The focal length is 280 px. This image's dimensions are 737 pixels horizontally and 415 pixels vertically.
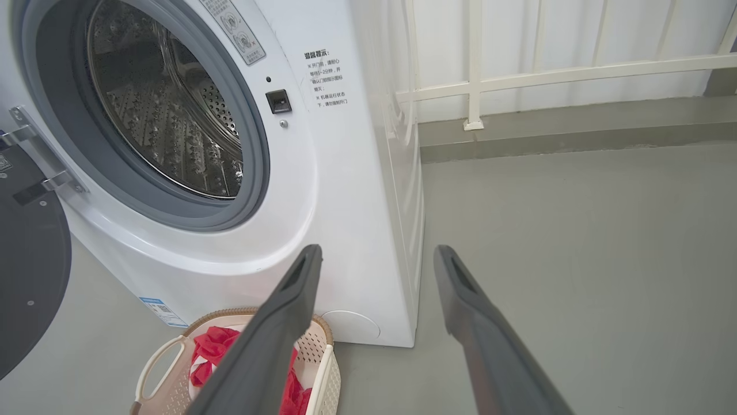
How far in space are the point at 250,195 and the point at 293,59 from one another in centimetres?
19.4

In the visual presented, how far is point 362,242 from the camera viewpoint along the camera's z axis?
0.368m

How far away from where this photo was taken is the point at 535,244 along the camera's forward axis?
66.0 centimetres

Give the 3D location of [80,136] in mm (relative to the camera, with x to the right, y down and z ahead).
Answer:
(-416, -100, 393)

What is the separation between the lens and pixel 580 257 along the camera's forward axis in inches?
23.72

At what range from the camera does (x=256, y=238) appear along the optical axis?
0.430 m

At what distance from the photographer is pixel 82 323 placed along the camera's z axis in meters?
0.747

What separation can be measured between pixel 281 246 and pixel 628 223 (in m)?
0.779

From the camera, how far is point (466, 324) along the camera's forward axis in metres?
0.071

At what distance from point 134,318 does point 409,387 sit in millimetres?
738

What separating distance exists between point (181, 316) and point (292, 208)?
45.3cm

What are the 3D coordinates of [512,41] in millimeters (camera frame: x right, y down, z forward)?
(504, -566, 957)

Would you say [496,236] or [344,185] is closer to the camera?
[344,185]

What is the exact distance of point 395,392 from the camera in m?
0.467

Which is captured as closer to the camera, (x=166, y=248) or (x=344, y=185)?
(x=344, y=185)

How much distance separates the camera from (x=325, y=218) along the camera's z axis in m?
0.355

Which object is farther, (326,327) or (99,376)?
(99,376)
